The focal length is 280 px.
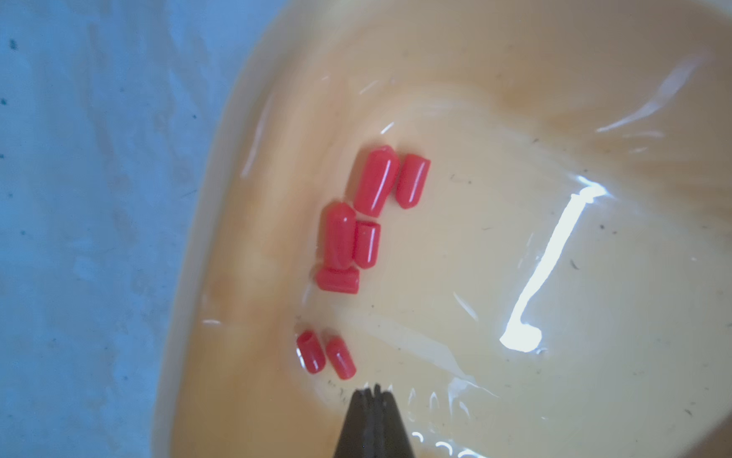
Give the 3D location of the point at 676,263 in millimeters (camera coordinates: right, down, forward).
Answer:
(115, 12, 105)

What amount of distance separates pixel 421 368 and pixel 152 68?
157mm

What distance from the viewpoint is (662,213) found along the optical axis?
0.101 metres

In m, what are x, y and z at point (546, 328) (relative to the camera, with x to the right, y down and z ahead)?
(0.075, 0.038, 0.116)

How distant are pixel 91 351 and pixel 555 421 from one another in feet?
0.759

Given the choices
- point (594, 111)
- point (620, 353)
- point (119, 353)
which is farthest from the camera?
point (119, 353)

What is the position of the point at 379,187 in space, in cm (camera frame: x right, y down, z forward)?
(0.5, -1.4, 10.4)

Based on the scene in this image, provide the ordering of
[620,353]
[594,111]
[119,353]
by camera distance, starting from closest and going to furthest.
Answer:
[594,111], [620,353], [119,353]

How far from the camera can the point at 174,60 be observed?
0.339ft

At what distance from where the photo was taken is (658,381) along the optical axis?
118 millimetres

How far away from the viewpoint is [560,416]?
127mm

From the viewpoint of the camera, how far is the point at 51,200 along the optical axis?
0.121 meters

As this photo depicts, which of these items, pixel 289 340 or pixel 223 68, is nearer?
pixel 223 68

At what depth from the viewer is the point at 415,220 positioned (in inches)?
4.31

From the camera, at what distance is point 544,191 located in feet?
0.337

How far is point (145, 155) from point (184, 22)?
1.93 inches

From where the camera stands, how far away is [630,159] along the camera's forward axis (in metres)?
0.097

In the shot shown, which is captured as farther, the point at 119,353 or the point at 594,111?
the point at 119,353

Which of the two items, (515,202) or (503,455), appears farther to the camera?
(503,455)

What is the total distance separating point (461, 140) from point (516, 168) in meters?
0.022

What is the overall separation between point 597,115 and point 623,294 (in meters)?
0.065

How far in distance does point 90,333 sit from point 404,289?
160mm

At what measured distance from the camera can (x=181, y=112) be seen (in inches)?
4.23
